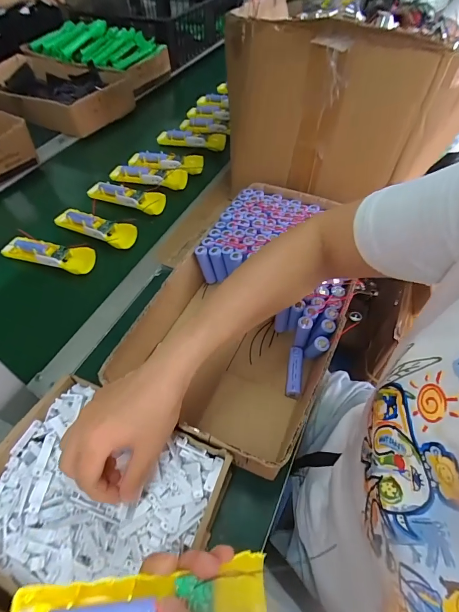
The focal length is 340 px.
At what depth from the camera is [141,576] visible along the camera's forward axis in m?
0.224

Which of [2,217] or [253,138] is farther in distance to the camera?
[2,217]

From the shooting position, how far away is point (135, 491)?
300mm

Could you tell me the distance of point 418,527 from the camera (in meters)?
0.205

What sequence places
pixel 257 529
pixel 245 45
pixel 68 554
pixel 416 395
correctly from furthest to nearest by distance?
pixel 245 45
pixel 257 529
pixel 68 554
pixel 416 395

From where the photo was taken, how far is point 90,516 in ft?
1.041

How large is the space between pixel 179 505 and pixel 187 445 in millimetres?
52

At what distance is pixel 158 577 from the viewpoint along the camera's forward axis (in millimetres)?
223

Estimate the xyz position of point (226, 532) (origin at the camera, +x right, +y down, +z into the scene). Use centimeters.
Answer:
(-0.4, 23.0, 34.1)

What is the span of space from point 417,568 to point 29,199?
2.897 ft

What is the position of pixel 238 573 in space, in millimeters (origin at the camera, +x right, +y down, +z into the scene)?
(6, 181, 227)

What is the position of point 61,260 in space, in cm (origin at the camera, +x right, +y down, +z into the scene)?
(-27.2, -7.4, 55.1)

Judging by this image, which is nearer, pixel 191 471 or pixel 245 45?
pixel 191 471

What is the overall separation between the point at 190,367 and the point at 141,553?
0.167 meters

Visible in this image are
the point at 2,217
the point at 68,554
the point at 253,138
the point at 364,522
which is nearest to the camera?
the point at 364,522

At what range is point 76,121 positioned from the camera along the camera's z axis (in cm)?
79.5

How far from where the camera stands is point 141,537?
302 millimetres

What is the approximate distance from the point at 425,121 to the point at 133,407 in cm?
51.2

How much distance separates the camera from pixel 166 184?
2.248ft

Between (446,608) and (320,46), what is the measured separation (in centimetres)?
55.8

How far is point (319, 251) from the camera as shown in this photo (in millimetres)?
338

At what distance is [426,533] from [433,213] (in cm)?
21.9
